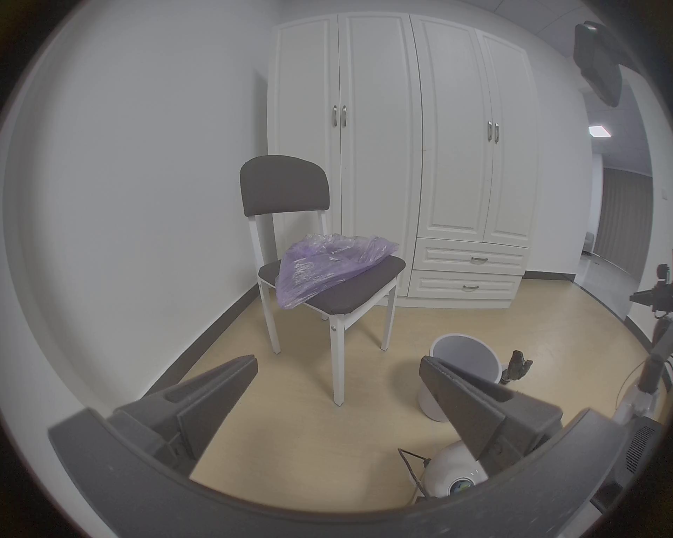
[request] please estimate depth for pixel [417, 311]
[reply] Somewhere near 40.9 inches.
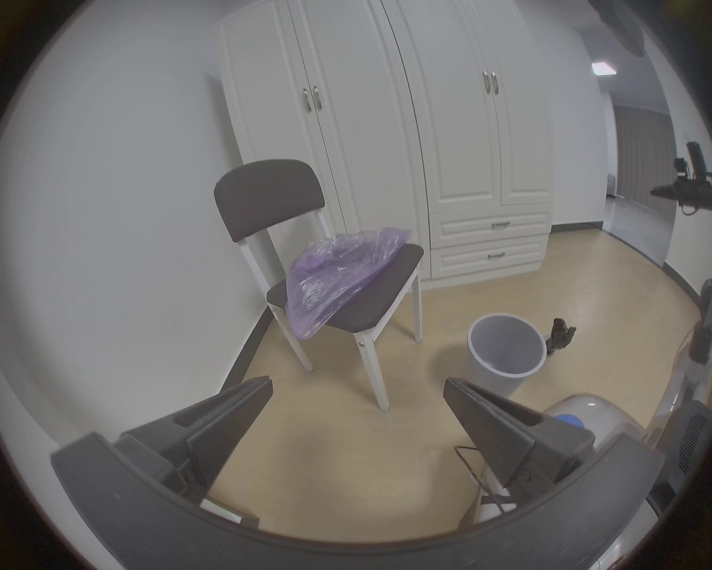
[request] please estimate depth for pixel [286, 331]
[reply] Somewhere near 25.6 inches.
